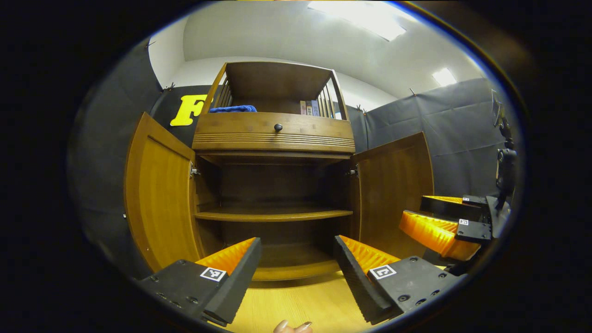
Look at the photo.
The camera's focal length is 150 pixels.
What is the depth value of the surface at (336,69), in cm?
166.6 centimetres.

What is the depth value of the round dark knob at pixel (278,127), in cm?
45.3 centimetres.

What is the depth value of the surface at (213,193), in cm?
60.5 centimetres.

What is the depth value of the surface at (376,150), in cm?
38.8 centimetres.

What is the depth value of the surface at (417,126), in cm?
81.5 centimetres.

